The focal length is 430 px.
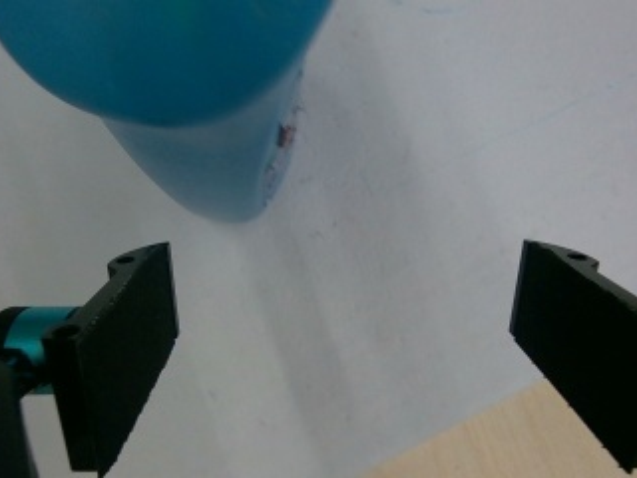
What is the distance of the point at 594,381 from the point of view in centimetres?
8.2

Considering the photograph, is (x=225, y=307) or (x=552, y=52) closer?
(x=225, y=307)

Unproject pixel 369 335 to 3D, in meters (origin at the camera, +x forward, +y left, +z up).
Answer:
(0.216, -0.025, -0.048)

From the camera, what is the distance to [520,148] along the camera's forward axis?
0.233 meters

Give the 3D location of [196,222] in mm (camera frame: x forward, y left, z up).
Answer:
(206, 59, 8)

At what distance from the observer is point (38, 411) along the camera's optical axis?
0.624ft

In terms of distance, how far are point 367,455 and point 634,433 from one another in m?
0.161

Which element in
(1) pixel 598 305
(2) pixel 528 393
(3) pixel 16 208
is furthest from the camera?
(2) pixel 528 393

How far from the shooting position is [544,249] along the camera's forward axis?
97 millimetres

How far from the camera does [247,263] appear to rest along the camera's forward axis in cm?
20.9

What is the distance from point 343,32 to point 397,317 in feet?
0.483

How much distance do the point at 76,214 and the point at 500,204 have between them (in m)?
0.212

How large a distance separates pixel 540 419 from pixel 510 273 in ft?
0.254

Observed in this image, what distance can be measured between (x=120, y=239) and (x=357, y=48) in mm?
152

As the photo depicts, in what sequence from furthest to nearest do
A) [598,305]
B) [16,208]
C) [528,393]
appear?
[528,393], [16,208], [598,305]

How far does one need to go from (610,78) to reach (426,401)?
200 mm

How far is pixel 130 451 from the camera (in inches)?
7.72

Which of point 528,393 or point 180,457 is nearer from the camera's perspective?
point 180,457

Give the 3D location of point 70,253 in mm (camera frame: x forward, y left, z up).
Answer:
(197, 117, -7)

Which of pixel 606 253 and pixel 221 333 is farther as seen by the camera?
pixel 606 253

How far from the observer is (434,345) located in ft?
0.726

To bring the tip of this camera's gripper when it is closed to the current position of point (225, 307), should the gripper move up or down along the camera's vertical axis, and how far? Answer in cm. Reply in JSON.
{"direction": "down", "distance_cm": 2.5}

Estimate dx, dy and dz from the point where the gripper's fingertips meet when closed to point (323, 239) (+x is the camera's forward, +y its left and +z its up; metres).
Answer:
(0.102, 0.001, 0.008)

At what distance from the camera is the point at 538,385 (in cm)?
22.9

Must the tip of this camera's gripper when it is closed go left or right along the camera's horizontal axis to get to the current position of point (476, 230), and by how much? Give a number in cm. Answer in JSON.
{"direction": "right", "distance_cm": 7.8}

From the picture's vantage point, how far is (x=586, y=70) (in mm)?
241

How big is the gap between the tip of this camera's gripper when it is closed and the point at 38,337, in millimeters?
66
